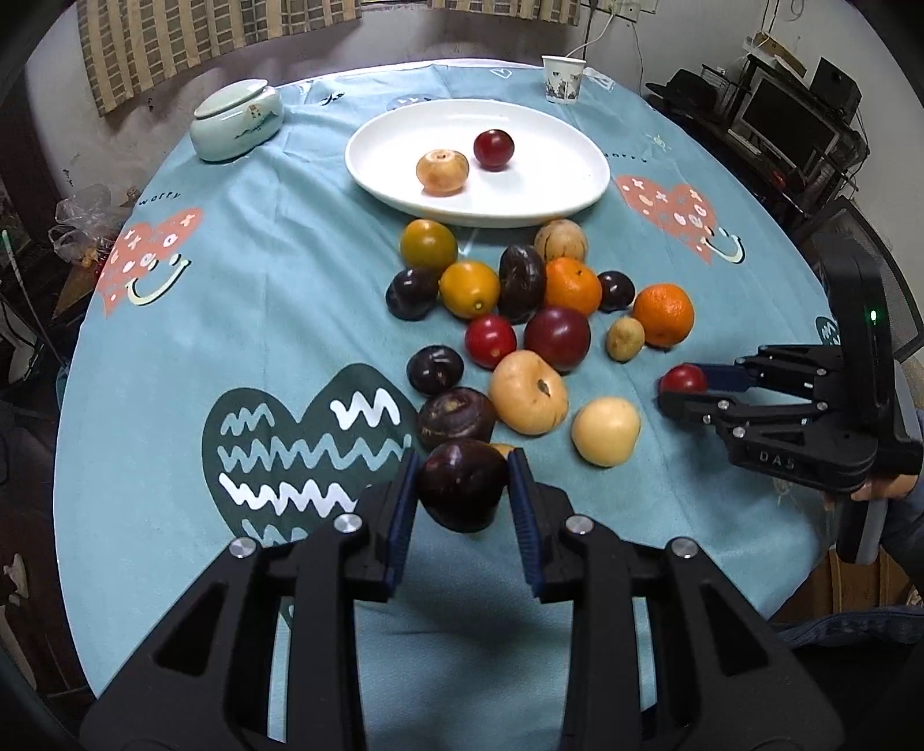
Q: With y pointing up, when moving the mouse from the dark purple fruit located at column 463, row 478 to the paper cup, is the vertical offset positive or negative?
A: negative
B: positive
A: B
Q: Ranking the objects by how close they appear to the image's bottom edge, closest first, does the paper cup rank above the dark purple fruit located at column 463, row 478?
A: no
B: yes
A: A
